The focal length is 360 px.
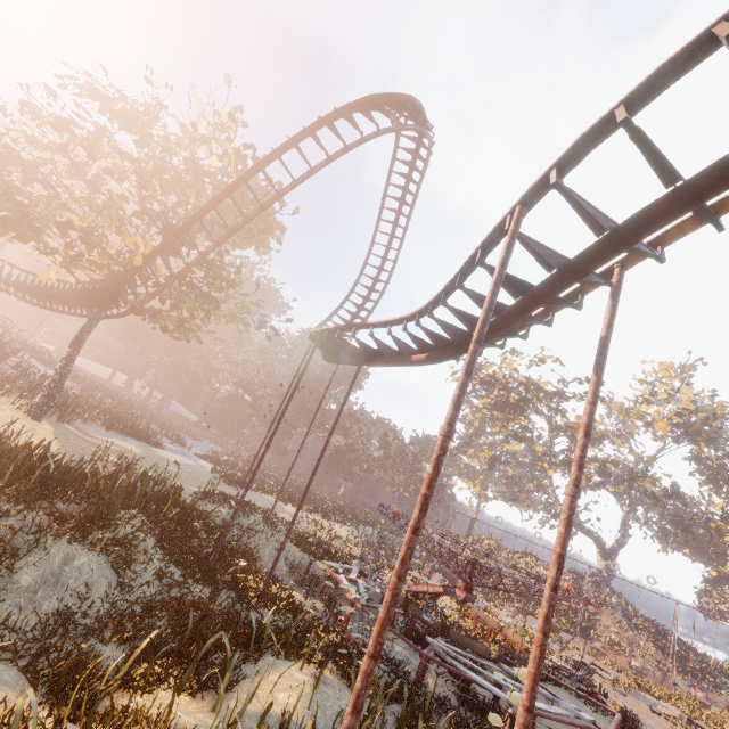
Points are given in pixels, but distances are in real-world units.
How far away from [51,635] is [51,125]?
60.9 ft

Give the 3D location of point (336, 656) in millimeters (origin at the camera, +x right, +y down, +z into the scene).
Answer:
(-868, 9086, 11336)

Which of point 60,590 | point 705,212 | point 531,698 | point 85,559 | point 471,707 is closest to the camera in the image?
point 531,698

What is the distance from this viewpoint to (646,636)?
1351 inches

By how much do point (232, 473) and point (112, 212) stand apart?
24.8 metres

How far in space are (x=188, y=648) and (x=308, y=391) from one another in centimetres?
6796

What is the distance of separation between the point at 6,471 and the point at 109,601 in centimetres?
500

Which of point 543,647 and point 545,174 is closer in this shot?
point 543,647

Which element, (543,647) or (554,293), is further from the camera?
(554,293)

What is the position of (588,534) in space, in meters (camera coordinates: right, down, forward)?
(25.89, 19.69, 42.16)

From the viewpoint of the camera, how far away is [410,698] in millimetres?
10203

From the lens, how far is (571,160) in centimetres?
517

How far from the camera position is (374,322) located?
11.9m

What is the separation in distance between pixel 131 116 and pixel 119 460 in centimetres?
1711

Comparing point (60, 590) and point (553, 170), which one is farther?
point (60, 590)

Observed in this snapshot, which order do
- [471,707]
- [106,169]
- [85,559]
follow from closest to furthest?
[85,559] → [471,707] → [106,169]

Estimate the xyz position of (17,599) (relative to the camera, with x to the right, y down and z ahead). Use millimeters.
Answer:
(-6650, 4510, 6988)

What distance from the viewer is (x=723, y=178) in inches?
160

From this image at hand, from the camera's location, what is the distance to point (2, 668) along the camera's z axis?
6094 millimetres

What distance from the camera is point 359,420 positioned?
7444 cm

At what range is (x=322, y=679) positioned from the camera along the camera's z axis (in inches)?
364

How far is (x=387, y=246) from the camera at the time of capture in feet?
88.8

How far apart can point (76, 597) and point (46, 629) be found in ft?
2.53
